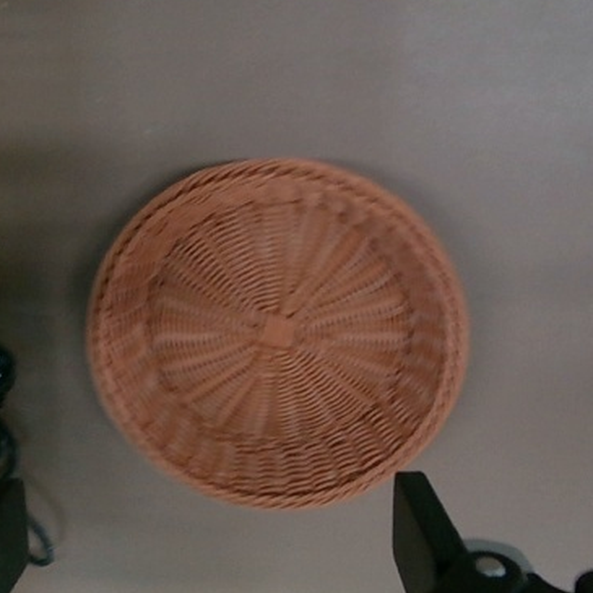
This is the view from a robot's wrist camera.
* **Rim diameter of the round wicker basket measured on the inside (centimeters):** 27.2
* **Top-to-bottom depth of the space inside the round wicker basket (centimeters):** 4.5
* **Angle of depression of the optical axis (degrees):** 71
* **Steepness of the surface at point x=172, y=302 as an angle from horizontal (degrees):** 1
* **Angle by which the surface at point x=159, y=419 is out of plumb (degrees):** 34
